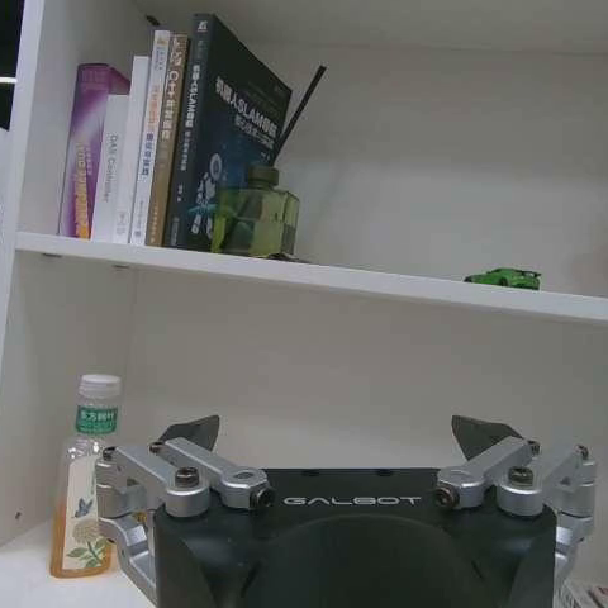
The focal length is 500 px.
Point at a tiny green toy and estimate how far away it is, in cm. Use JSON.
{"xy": [513, 278], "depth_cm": 47.6}
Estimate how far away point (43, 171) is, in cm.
53.8
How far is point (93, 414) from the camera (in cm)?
51.7
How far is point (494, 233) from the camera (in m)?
0.647
